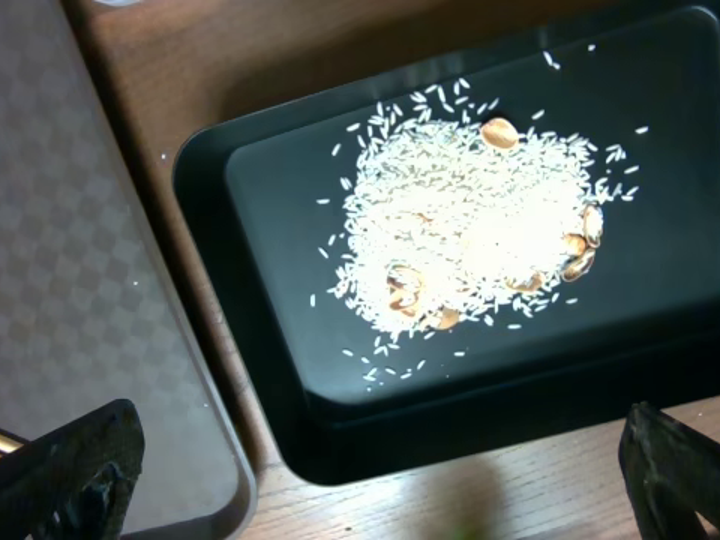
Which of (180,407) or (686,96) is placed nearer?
(686,96)

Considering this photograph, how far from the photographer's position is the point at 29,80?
241mm

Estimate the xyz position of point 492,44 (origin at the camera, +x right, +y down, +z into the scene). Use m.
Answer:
(0.055, -0.094, 0.199)

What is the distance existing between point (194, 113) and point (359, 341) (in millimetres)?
145

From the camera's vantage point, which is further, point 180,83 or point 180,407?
point 180,407

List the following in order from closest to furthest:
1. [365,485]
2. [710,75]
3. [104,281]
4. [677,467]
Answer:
[677,467] → [710,75] → [104,281] → [365,485]

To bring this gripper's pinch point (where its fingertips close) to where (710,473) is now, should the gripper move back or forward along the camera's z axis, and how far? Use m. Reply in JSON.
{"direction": "back", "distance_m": 0.026}

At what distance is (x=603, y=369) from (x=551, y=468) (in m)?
0.071

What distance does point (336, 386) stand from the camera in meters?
0.278

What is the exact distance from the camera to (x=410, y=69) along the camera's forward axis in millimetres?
203

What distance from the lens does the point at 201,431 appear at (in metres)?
0.291

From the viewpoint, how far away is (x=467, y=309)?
10.22 inches

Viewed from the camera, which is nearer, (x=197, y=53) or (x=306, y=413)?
(x=197, y=53)

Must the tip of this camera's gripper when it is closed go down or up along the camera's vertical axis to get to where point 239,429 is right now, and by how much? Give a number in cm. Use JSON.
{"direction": "down", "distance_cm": 6.1}

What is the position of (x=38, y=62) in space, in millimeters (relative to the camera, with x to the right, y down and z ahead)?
(-156, -101, 239)

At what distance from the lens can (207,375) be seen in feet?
0.896

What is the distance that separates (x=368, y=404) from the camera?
28.0 cm

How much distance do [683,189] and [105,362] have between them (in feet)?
1.062

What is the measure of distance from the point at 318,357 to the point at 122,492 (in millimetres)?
184

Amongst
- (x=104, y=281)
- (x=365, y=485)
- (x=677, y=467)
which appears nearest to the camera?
(x=677, y=467)

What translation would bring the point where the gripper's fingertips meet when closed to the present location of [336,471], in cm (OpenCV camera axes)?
(-1.5, 7.2, 16.2)

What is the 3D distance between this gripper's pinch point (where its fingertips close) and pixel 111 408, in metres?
0.049

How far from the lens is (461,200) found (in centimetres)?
24.4

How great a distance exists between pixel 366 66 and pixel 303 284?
0.374 feet

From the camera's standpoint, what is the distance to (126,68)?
0.787 feet

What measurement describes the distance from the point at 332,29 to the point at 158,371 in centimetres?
20.6

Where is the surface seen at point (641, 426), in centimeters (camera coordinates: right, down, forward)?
(5.2, 2.9, 8.8)
